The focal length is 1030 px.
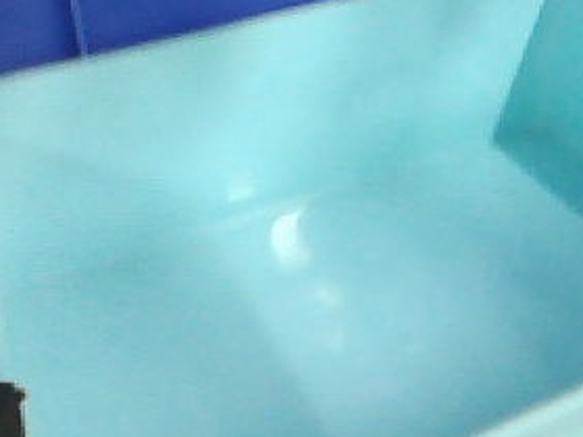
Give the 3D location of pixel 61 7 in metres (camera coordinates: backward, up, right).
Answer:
(-0.411, 0.085, -0.093)

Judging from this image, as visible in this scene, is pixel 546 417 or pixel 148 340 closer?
pixel 546 417

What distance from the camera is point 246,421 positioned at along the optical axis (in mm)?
400

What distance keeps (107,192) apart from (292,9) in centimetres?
11.7

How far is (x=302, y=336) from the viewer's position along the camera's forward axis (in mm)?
437

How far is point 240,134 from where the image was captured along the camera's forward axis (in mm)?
472

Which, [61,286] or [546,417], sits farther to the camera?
[61,286]

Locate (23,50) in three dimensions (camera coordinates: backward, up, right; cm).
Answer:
(-41.8, 6.8, -10.9)

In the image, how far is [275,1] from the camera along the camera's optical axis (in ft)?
1.491

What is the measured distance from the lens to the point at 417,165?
1.708 ft

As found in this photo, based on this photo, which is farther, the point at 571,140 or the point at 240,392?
the point at 571,140

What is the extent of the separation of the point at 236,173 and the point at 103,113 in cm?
7.6

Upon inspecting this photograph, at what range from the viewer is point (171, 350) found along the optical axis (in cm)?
43.2

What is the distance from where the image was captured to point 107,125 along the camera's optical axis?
0.441 m

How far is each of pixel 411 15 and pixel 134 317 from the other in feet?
0.615

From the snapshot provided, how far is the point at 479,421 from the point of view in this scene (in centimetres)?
39.8

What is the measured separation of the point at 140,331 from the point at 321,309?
0.078 m

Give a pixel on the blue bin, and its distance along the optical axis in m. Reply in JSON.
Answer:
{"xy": [436, 298], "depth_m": 0.448}
